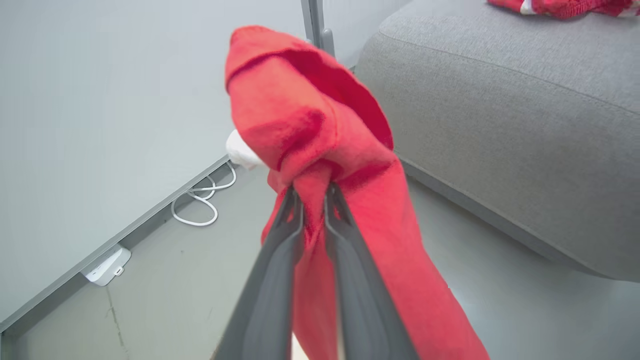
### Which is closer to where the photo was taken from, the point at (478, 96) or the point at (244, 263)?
the point at (478, 96)

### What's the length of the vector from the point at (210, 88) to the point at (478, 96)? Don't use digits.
five hundred seven millimetres

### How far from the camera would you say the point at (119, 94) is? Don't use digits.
four hundred eighteen millimetres

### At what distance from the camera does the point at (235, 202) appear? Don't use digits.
six hundred forty-eight millimetres

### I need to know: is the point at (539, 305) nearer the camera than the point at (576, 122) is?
no

